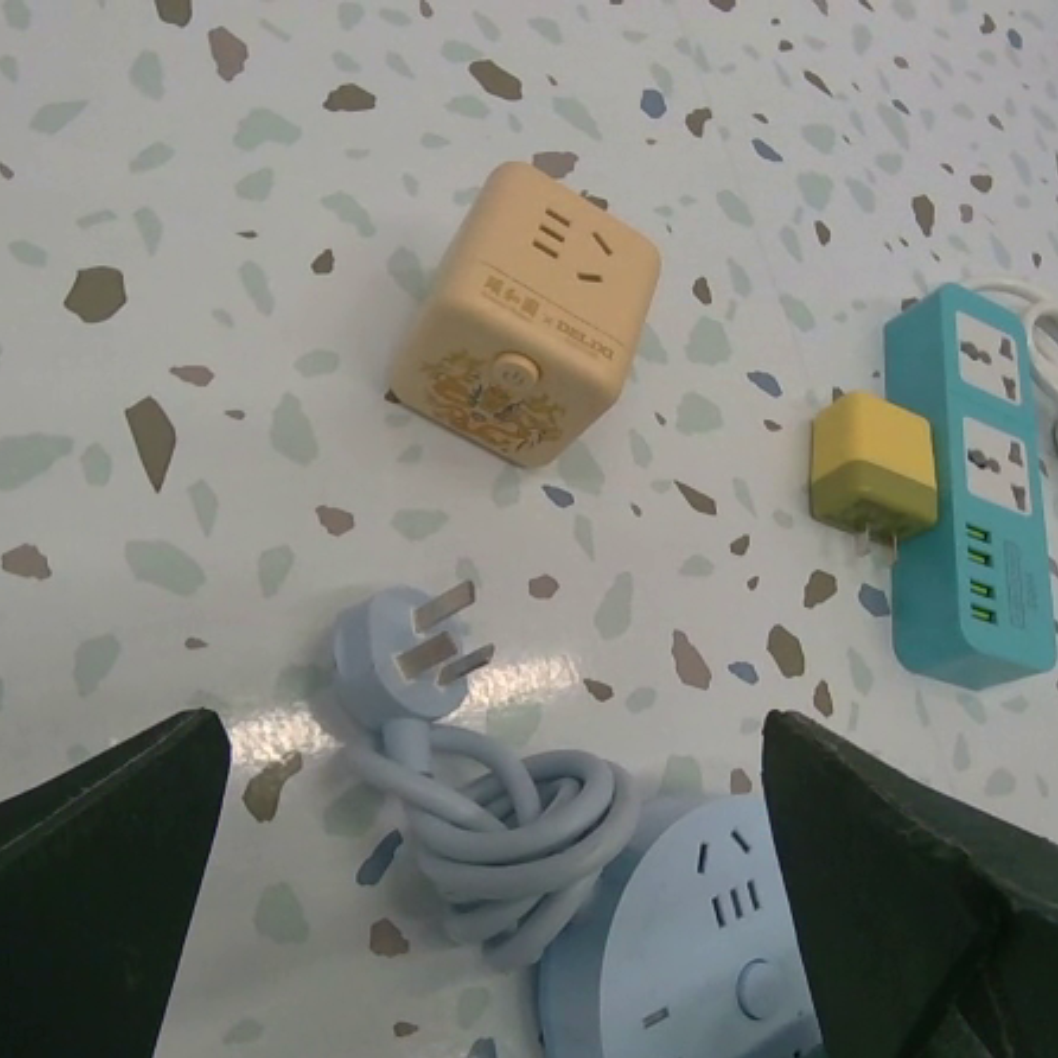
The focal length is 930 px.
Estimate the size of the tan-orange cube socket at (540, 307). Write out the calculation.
Real span ≈ 7.5 cm
Opposite edges: (471, 437), (595, 207)
Span in pixels = √((595 − 471)² + (437 − 207)²) = 261 px
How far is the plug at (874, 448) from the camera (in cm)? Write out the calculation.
Real span ≈ 5.0 cm
Opposite edges: (874, 397), (874, 534)
Span in pixels = 534 − 397 = 137 px
Distance = focal length × real span ÷ span in pixels = 930 × 5.0 ÷ 137 = 33.9 cm
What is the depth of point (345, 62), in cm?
31.3
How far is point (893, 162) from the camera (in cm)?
43.4
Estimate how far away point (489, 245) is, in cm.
24.2
